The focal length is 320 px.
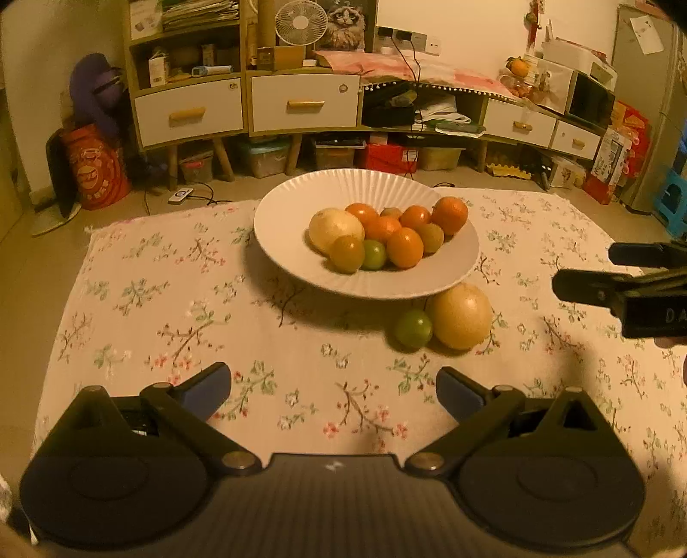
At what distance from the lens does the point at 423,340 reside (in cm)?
22.1

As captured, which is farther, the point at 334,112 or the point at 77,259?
the point at 334,112

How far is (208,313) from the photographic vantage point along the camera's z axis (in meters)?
0.243

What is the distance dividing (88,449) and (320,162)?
3.934 ft

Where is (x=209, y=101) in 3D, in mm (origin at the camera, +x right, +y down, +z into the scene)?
(-395, -613, 828)

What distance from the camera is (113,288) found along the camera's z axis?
0.253 m

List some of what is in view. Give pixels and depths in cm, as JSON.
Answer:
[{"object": "small green fruit", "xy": [413, 329], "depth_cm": 22.3}, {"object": "large yellow fruit", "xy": [462, 315], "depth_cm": 21.6}, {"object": "pale round fruit", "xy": [334, 227], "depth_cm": 26.9}, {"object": "white ribbed plate", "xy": [301, 253], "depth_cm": 26.8}, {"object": "floral cloth", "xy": [171, 326], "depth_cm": 23.0}]

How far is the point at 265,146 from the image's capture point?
103.3 centimetres

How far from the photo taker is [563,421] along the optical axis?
64 millimetres

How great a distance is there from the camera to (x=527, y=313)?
0.260m

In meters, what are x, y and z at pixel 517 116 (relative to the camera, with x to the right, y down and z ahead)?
(0.800, -0.771, 1.057)

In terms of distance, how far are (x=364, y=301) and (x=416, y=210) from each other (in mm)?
105

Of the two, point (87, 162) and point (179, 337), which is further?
point (87, 162)

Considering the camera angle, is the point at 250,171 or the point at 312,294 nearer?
the point at 312,294

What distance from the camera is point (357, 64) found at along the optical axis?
86.7 cm

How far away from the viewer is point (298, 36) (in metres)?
0.835

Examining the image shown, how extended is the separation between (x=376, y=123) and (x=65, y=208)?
1.229m

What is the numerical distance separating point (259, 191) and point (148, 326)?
2.947 feet
